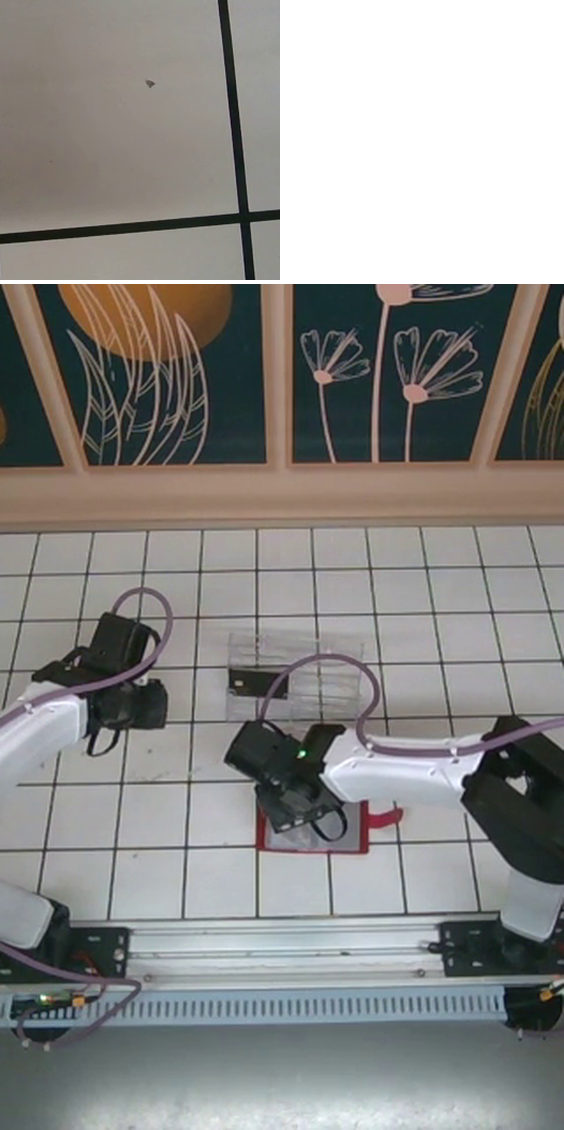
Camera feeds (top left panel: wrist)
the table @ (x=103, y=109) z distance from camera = 0.169m
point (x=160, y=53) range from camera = 0.174m
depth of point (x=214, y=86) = 0.176m
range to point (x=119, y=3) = 0.173m
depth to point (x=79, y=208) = 0.164m
